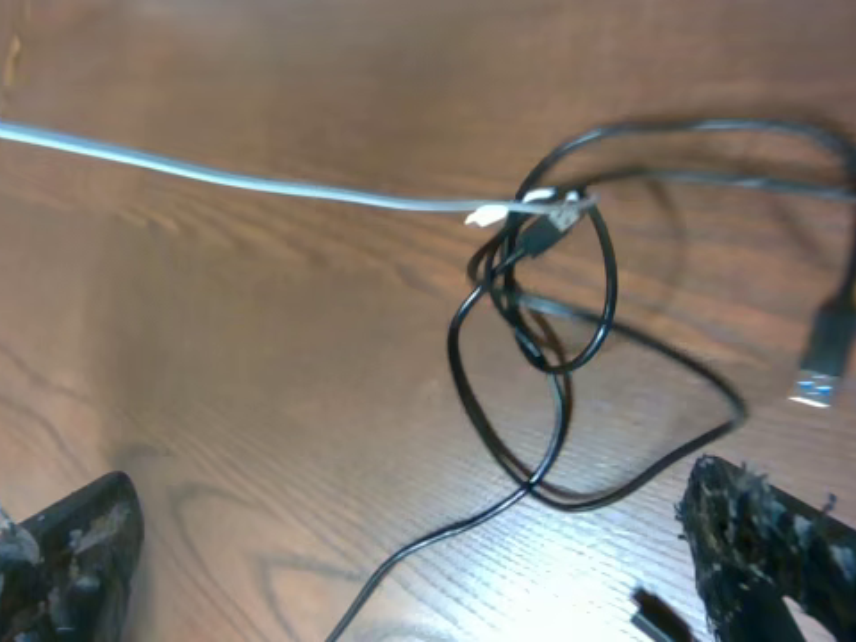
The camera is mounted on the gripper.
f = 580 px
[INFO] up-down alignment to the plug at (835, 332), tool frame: 32 millimetres down.
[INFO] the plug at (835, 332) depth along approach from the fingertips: 141 millimetres.
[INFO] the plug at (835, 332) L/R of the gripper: Right.
